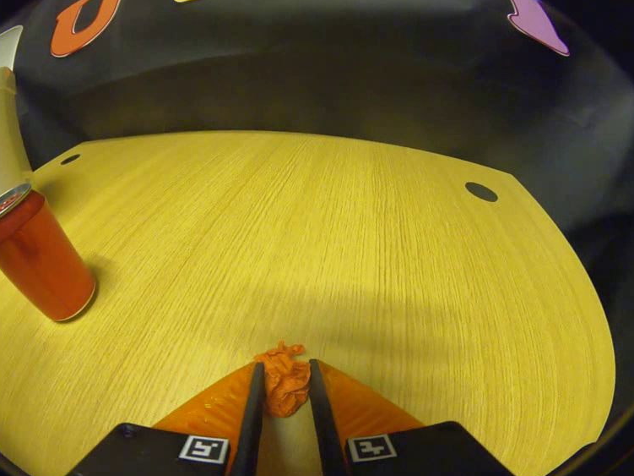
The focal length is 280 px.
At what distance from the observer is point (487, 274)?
22.2cm

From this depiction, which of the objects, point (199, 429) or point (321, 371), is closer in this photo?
point (199, 429)

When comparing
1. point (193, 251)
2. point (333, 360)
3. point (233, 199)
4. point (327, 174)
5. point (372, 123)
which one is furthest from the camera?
point (372, 123)

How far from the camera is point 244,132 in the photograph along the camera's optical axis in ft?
1.581

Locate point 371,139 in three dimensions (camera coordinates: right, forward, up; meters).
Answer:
(0.106, 0.480, 0.211)

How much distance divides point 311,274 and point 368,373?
0.309 ft

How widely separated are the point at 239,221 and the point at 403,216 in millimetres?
172

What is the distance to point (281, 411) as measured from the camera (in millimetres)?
114

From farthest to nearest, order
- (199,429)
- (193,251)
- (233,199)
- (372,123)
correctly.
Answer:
(372,123) → (233,199) → (193,251) → (199,429)

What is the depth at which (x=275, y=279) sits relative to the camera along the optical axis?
0.199 m

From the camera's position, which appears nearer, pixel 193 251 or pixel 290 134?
pixel 193 251

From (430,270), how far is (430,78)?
37.6 cm

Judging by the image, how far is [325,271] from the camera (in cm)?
21.0

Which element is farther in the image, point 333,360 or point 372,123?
point 372,123

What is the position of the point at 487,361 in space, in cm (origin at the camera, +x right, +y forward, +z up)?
(12.9, 15.0, -9.7)

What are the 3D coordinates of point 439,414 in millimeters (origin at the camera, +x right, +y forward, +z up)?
(80, 120, -119)

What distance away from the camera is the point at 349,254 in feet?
0.745

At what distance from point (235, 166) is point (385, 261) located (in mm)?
251

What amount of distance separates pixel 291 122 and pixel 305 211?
297mm

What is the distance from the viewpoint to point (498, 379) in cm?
13.7

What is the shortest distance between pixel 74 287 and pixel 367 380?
21.7 centimetres

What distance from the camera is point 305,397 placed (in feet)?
0.406

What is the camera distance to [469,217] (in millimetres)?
298
